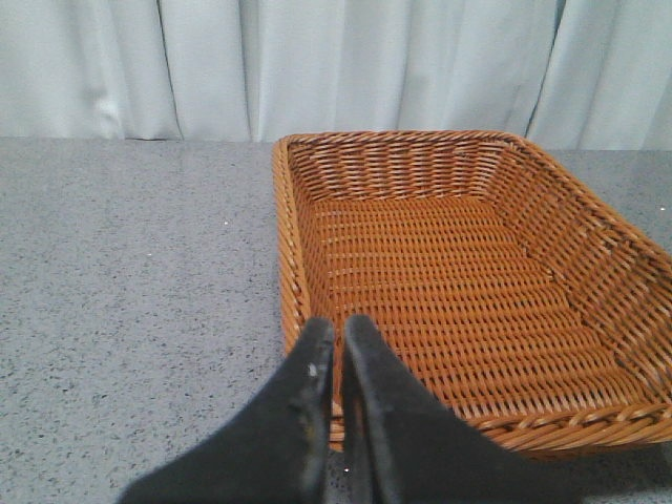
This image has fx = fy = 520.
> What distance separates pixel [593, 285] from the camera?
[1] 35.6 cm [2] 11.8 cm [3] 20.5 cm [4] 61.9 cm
1
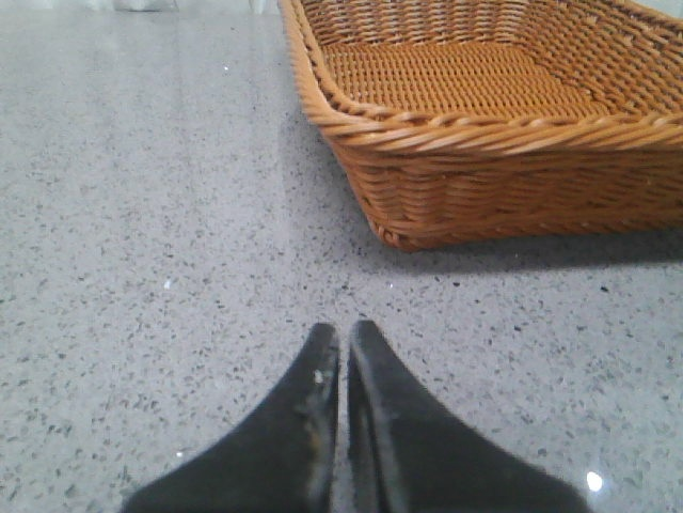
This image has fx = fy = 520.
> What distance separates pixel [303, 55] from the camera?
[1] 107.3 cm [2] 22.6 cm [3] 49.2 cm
2
